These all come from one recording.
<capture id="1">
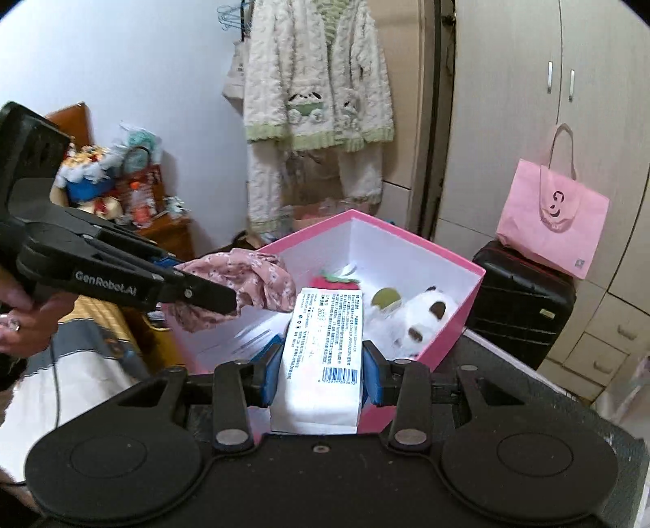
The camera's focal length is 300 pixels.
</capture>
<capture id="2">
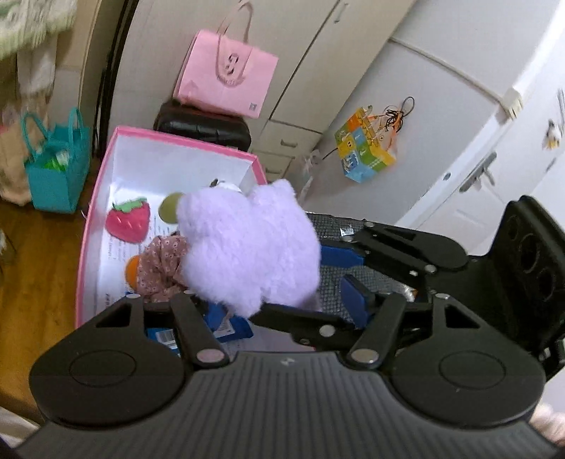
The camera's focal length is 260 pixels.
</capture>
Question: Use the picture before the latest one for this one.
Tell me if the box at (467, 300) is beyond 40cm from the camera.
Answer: No

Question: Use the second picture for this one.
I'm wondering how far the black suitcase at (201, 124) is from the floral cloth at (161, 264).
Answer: 72.2cm

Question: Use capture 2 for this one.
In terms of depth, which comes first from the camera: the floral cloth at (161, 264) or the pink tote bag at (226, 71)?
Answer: The floral cloth

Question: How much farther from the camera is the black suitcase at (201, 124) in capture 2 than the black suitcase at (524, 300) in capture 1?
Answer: 11.6cm

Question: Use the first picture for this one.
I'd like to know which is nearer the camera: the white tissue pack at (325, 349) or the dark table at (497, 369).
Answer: The white tissue pack

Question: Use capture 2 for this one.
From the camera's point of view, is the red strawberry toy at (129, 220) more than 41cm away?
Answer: No

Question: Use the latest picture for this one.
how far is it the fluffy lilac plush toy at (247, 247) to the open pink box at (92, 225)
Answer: 17.3cm

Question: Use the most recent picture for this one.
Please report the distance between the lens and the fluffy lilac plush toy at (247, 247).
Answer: 11.8cm

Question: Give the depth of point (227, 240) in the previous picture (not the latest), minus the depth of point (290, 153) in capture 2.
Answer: 24.1cm

